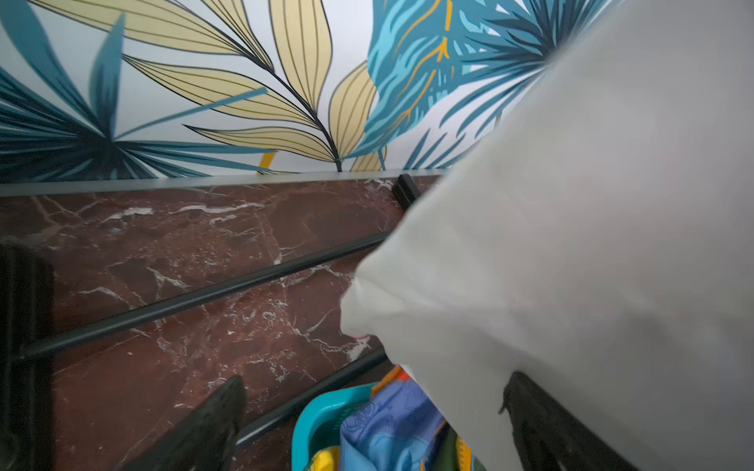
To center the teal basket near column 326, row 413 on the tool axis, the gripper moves 1.8 inches left and 6.3 inches down.
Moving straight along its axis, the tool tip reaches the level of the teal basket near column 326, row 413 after 3.4 inches.
